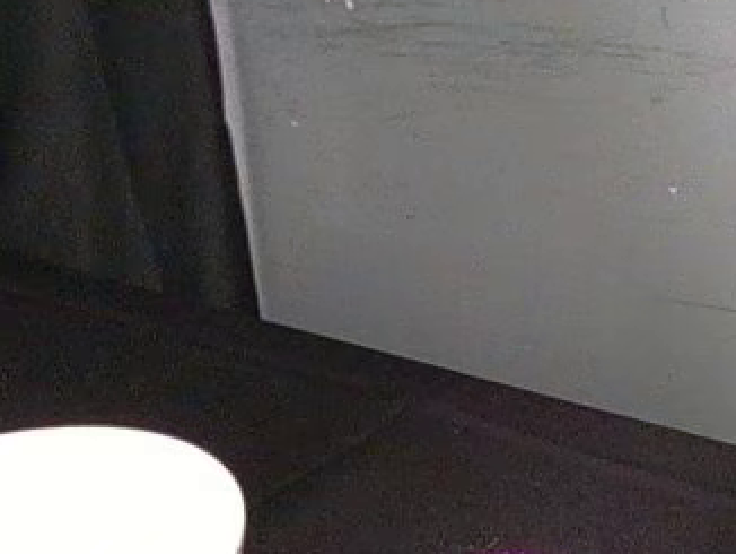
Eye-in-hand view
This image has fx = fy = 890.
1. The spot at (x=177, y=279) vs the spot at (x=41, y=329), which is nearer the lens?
the spot at (x=41, y=329)
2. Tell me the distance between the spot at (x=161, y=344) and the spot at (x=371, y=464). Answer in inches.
7.9 in
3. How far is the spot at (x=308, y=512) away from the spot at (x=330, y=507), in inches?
0.4 in
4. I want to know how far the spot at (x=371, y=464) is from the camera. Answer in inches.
15.7 in
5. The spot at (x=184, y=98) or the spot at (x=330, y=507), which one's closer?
the spot at (x=330, y=507)
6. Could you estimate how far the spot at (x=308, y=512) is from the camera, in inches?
14.6 in
